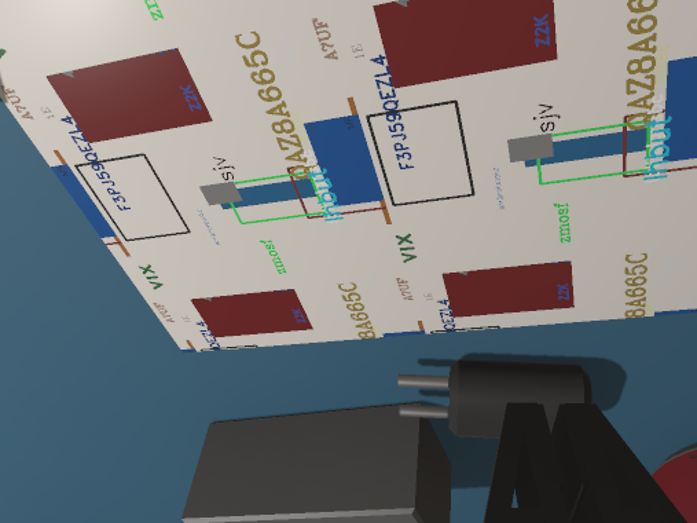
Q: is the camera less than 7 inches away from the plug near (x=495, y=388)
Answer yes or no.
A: No.
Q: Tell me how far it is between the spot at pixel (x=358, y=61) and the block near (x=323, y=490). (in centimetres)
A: Approx. 15.7 centimetres.
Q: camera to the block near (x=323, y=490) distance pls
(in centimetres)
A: Approx. 24.8 centimetres.
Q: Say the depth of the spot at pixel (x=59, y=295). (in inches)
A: Approx. 9.5 inches.
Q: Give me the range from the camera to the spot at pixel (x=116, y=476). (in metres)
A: Approx. 0.343 metres.
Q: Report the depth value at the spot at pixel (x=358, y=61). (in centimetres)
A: Approx. 16.1 centimetres.
